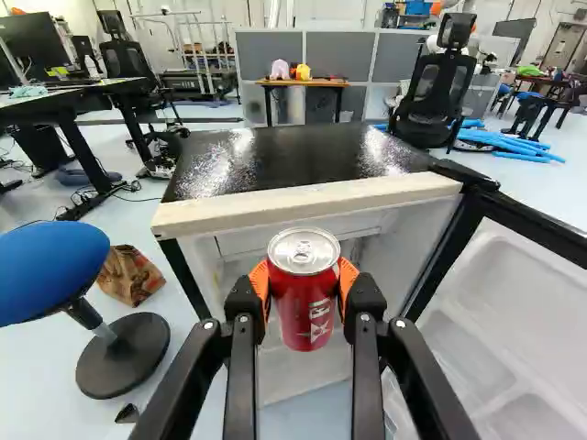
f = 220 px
From end to end, how long is the red can?
(A) 103.2 cm (B) 48.6 cm (C) 10.7 cm (D) 22.8 cm
=> (C) 10.7 cm
Give the depth of the blue stool @ [51, 260] relative to the camera.
(A) 82.5 cm (B) 141.0 cm (C) 48.2 cm
=> (C) 48.2 cm
Could you tell me the width of the red can?
(A) 4.7 cm (B) 1.3 cm (C) 2.4 cm
=> (A) 4.7 cm
Camera distance of the brown paper bag @ [129, 277]?
(A) 186.8 cm (B) 66.5 cm (C) 93.8 cm (D) 132.4 cm
=> (C) 93.8 cm
